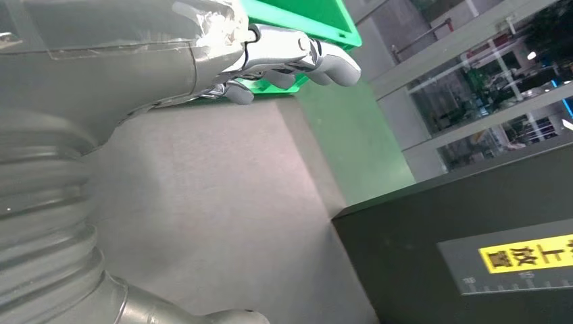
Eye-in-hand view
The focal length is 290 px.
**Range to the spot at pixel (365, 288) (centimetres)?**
30.3

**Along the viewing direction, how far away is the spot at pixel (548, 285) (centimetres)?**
20.8

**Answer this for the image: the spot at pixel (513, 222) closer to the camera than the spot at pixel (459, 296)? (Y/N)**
Y

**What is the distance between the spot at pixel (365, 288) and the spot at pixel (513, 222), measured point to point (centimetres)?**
15.2

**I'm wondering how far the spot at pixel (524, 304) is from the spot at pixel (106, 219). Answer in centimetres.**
29.5

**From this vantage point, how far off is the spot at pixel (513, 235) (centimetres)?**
21.4

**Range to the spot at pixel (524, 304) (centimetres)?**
21.9

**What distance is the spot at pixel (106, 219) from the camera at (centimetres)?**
15.7

